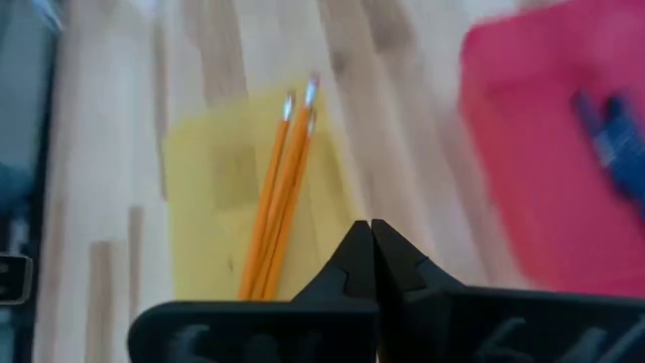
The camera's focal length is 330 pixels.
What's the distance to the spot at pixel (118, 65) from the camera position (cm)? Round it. 35 cm.
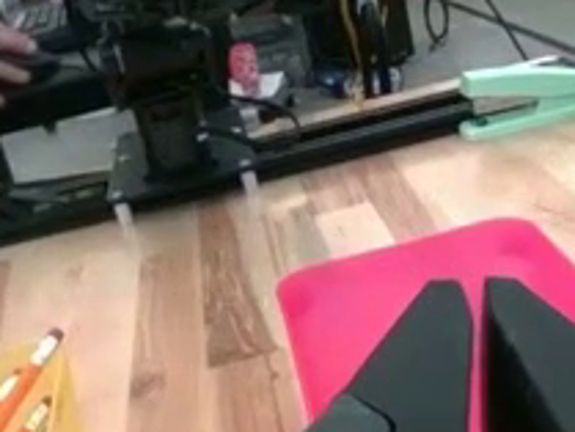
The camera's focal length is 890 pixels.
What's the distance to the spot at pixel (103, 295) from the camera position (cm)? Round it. 62 cm.
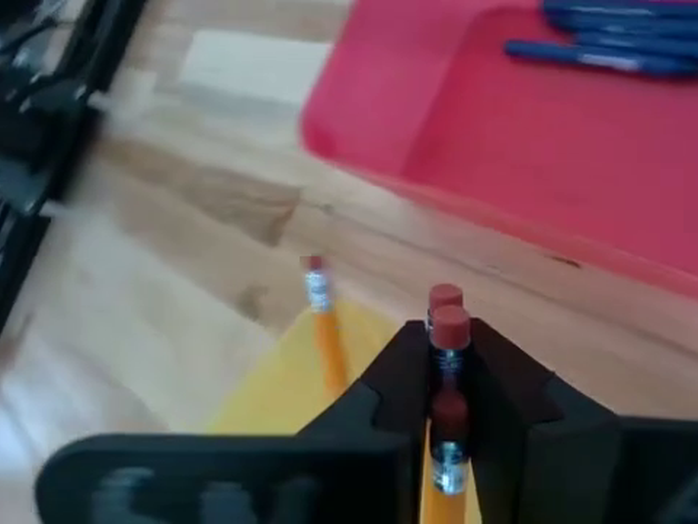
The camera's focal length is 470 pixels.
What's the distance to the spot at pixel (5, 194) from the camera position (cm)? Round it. 49 cm.
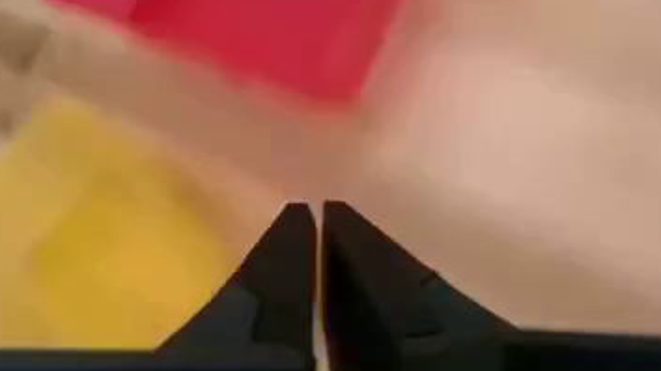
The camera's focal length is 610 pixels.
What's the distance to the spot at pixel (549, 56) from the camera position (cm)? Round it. 30 cm.
